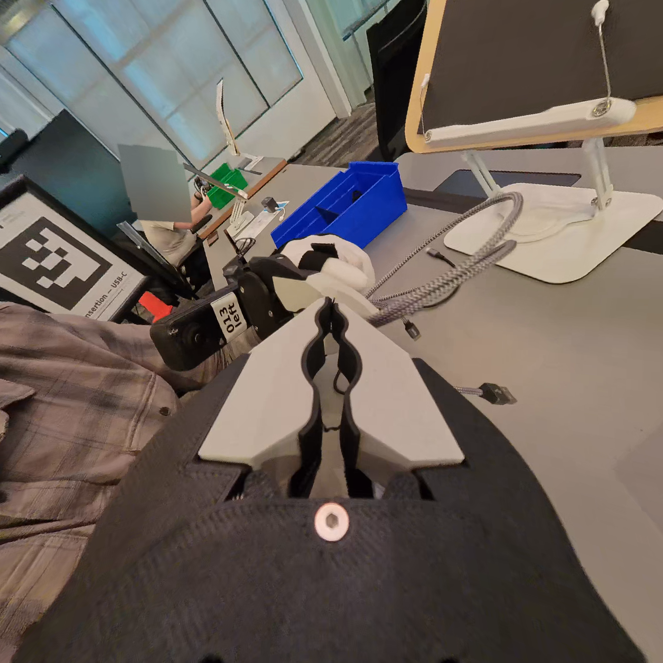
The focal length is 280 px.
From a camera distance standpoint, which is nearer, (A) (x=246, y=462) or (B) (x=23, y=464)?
(A) (x=246, y=462)

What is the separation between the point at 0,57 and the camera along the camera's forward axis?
3101mm

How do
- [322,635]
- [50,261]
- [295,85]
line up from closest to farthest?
[322,635]
[50,261]
[295,85]

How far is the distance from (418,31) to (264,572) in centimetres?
161.5

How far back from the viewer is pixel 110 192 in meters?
2.902

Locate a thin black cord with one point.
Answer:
(336, 380)

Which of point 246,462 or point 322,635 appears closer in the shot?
point 322,635

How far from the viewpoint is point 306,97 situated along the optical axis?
14.821 ft

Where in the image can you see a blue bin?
(344,204)

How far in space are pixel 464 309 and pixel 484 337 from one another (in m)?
0.058

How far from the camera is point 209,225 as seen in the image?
72.70 inches

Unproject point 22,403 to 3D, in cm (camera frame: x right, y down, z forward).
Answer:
(-31.1, 7.3, 28.0)

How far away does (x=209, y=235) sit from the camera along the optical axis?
180.9 centimetres

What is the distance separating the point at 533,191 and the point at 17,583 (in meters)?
0.747

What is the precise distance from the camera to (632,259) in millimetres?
319

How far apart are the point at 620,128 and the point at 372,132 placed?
4.025 meters

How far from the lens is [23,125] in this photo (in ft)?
10.612

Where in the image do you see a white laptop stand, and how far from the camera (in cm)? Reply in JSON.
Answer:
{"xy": [552, 233], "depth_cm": 38.5}

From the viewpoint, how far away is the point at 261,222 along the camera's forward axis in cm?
135.8

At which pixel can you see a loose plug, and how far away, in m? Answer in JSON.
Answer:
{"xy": [497, 393], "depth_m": 0.262}

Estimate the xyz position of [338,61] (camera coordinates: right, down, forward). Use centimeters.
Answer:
(10.2, -410.2, 422.8)
